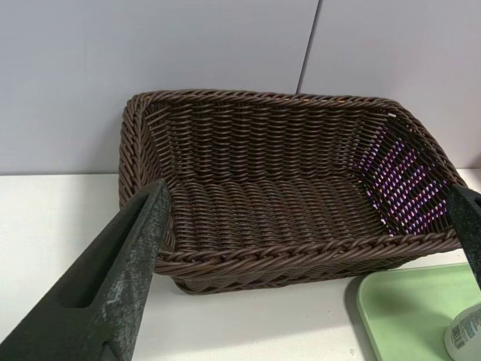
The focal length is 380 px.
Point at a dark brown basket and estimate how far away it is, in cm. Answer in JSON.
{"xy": [310, 177], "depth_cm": 44.9}
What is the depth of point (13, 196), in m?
0.367
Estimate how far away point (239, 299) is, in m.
0.335
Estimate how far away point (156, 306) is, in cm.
31.6
